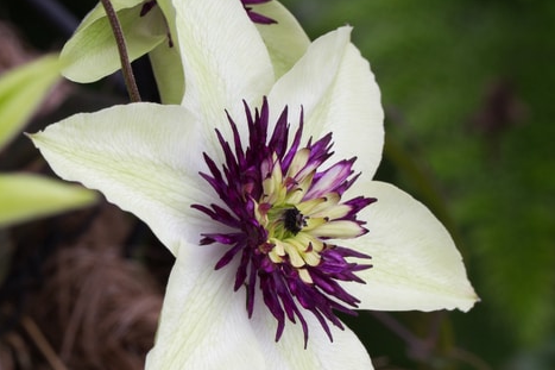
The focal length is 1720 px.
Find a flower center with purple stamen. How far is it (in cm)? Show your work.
Location: (285, 219)
Opposite edges: (245, 102), (330, 336)
Apparent span = √((330 − 245)² + (336 − 102)²) = 249 px
Actual span ≈ 3.8 cm
Depth = focal length × actual span / apparent span = 1720 × 3.8 / 249 = 26.2 cm
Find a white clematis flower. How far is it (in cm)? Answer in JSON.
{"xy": [265, 226], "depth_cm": 25.8}
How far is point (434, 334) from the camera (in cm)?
41.2
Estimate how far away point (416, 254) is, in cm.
27.6
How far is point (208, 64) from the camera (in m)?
0.26
